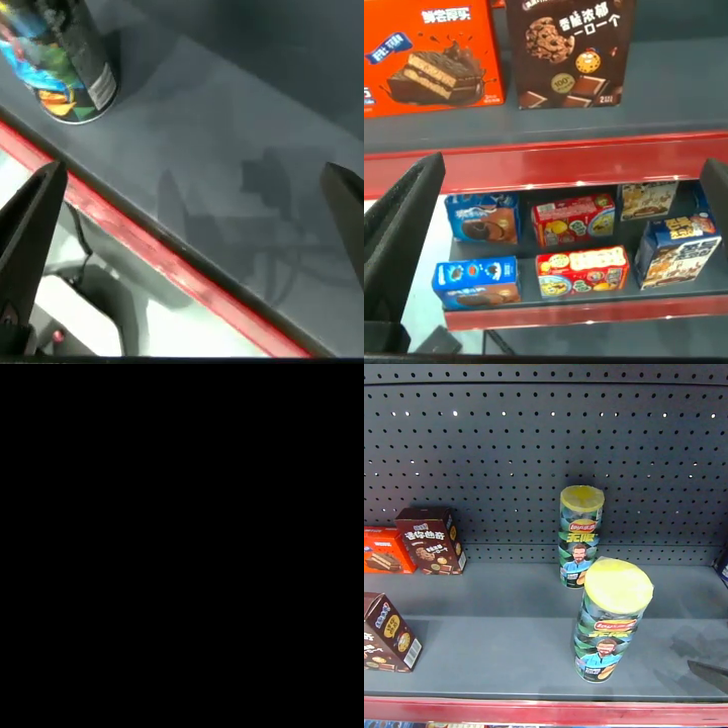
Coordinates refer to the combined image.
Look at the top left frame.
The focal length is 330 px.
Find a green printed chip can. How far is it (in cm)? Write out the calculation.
Location: (62, 60)
Opposite edges: (13, 70), (94, 23)
Apparent size = √((94 - 13)² + (70 - 23)²) = 94 px
Real size ≈ 6.2 cm
Depth = focal length × real size / apparent size = 330 × 6.2 / 94 = 21.8 cm
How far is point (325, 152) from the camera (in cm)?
26.0
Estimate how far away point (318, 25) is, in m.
0.288
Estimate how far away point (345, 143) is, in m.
0.260
